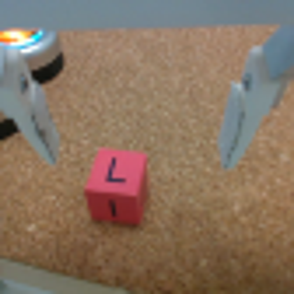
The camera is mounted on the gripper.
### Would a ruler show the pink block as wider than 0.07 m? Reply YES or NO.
NO.

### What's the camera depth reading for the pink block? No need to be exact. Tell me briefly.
Looks like 0.22 m.

